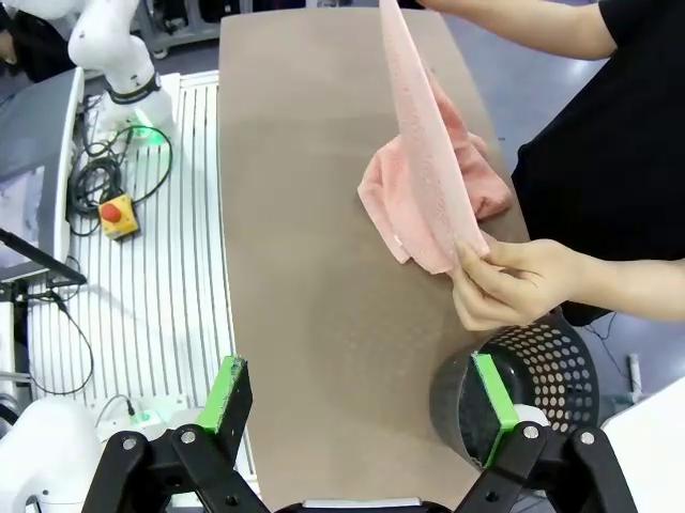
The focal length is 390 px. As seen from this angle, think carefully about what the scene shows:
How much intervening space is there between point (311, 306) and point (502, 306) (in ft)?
1.18

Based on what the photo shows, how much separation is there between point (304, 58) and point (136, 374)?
79.8 centimetres

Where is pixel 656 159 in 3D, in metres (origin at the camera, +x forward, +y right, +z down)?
(0.427, 0.465, -0.156)

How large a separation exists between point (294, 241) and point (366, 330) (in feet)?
0.66

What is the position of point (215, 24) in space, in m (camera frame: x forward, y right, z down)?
(1.878, -0.753, -1.408)

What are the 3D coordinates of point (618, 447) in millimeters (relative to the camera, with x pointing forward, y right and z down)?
(641, 612, 410)

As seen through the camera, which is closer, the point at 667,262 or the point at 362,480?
the point at 667,262

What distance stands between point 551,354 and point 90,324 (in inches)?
36.15

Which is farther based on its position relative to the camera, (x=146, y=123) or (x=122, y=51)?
(x=146, y=123)

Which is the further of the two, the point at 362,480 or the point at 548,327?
the point at 362,480

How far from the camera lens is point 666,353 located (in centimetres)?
172.3

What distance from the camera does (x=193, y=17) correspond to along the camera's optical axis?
1.77 metres

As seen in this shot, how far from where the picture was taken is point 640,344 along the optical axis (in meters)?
1.72

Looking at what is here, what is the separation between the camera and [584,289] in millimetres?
373

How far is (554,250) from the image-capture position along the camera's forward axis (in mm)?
371

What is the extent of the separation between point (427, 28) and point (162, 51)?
1834mm

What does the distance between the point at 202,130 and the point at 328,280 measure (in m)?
0.53

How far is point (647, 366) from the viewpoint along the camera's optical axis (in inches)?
66.43

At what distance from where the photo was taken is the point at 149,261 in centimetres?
78.7

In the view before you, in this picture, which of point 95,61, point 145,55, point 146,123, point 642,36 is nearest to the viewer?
point 642,36

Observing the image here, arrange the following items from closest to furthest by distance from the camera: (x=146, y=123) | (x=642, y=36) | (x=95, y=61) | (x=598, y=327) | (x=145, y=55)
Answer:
(x=642, y=36)
(x=95, y=61)
(x=145, y=55)
(x=146, y=123)
(x=598, y=327)

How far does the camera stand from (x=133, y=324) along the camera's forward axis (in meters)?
0.74

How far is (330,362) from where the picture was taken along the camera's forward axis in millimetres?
634
